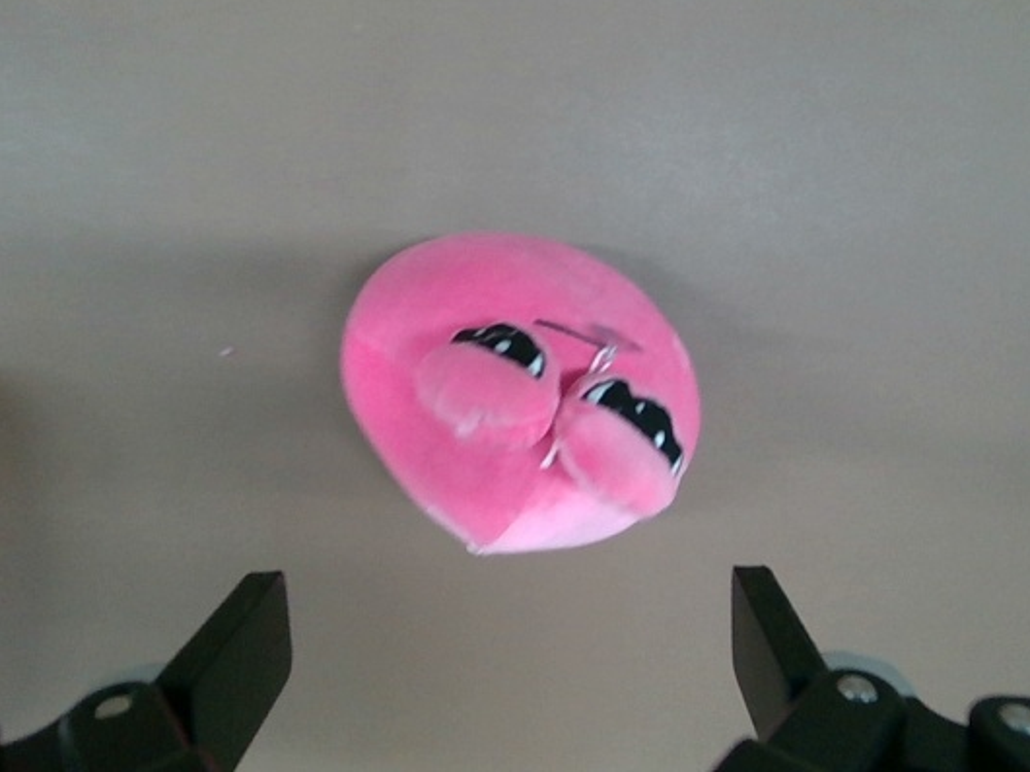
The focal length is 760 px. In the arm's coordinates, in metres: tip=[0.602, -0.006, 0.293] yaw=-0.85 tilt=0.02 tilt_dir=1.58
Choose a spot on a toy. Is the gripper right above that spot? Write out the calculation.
Toy: at (523, 391)
Spot straight below the gripper: (533, 435)
Gap right in the image ≈ -0.004 m
Gap up in the image ≈ 0.017 m
Image right, in the arm's axes = (cos(yaw), sin(yaw)) = (cos(-0.85), sin(-0.85)) = (0.660, -0.751)
Image up, in the arm's axes = (-sin(yaw), cos(yaw)) = (0.751, 0.660)
Move = gap right · image right + gap up · image up = -0.004 · (0.660, -0.751) + 0.017 · (0.751, 0.660) = (0.010, 0.014) m
Goal = tip + move = (0.602, -0.006) + (0.010, 0.014) = (0.612, 0.008) m
Distance to move = √(0.010² + 0.014²) = 0.017 m
Lined up (within 0.02 m)? 0.017 < 0.02, so yes
